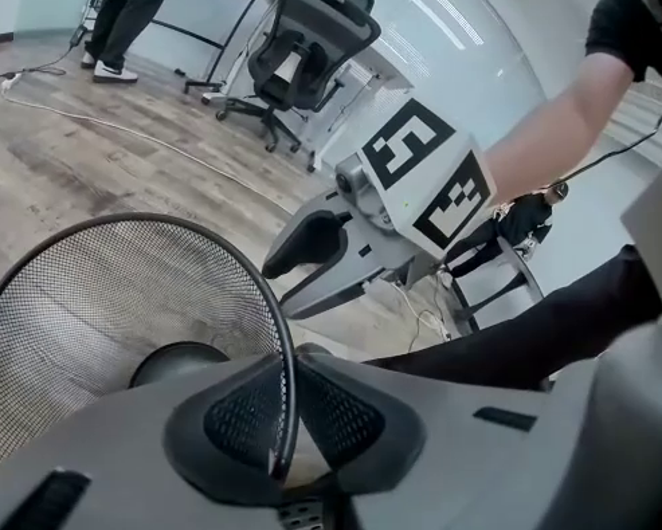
[request] dist point 399,114 to point 152,101, in m? A rough figure will do.
[reply] 1.29 metres.
[request] What is the distance between the camera and point 152,101, in m? A rough figure will do.
[reply] 0.60 metres.
[request] Tell me if point 399,114 is nearer to the camera than 0.08 metres. Write 1 for yes and 0 for no.
[reply] 0
